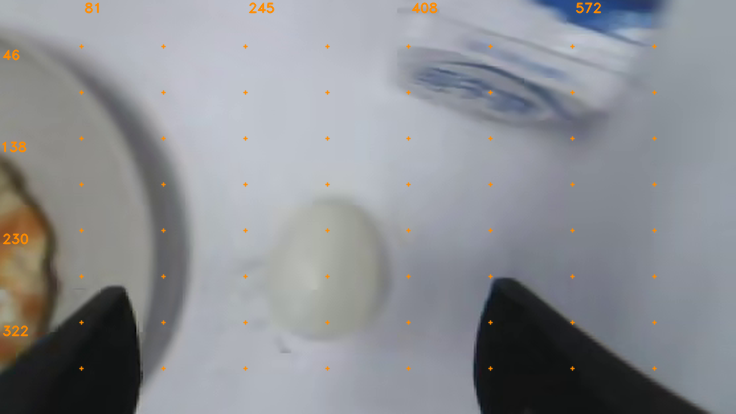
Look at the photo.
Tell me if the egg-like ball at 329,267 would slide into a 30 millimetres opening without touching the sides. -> nope
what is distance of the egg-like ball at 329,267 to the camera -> 306 millimetres
